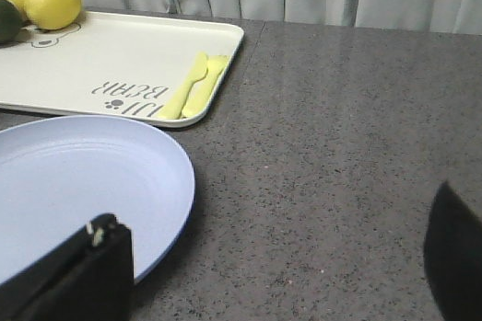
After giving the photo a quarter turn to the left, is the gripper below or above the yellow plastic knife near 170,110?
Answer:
above
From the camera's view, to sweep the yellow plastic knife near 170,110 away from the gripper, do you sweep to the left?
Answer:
yes
